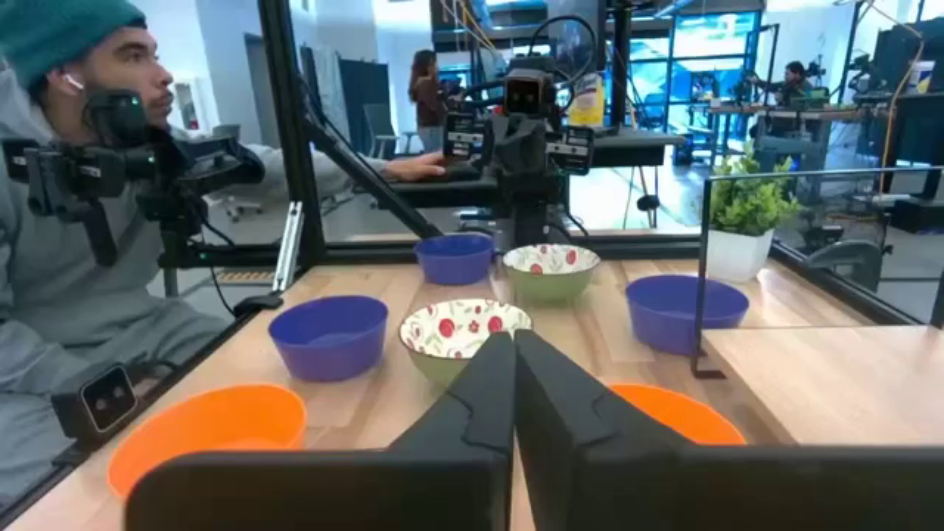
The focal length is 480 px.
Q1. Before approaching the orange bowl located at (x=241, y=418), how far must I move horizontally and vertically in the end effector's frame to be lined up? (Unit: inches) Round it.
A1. Left 7 in and down 7 in

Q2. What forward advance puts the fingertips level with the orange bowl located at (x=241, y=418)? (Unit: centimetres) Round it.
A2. 20 cm

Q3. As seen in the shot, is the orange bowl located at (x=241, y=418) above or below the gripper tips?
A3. Below

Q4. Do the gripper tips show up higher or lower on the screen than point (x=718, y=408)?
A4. Higher

